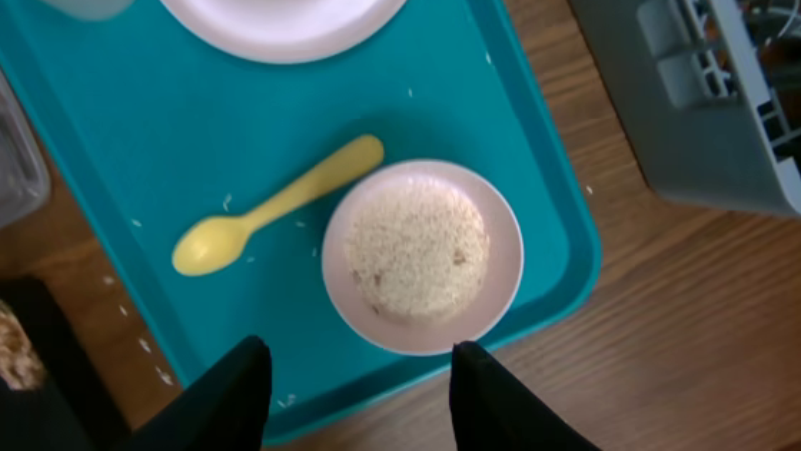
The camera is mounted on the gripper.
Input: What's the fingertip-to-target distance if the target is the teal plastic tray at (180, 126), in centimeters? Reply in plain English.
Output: The gap from the gripper tips to the teal plastic tray at (180, 126) is around 26.1 centimeters.
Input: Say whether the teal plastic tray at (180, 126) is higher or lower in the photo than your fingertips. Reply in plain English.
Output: In the photo, the teal plastic tray at (180, 126) appears higher than the fingertips.
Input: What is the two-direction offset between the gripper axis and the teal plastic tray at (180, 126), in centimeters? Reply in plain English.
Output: Aligning the claw with the teal plastic tray at (180, 126) in the end effector's frame takes 12.2 centimeters left and 2.4 centimeters down.
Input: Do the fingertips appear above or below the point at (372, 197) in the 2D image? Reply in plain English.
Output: The fingertips appear below the point at (372, 197) in the 2D image.
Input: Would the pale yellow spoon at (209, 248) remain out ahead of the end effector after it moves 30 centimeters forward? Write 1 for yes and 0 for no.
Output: 0
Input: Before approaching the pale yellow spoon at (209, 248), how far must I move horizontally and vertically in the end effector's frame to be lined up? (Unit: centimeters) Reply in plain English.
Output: In the gripper's own frame, pointing the fingers straight at the pale yellow spoon at (209, 248) calls for a shift of 10.0 centimeters left and 9.4 centimeters down.
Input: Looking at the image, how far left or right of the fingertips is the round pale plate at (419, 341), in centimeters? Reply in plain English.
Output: Measured sideways from the fingers, the position of the round pale plate at (419, 341) is 3.7 centimeters right.
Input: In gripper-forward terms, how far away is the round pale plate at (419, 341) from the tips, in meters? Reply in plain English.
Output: Looking down the gripper's axis, the fingertips are behind the round pale plate at (419, 341) by 0.153 meters.
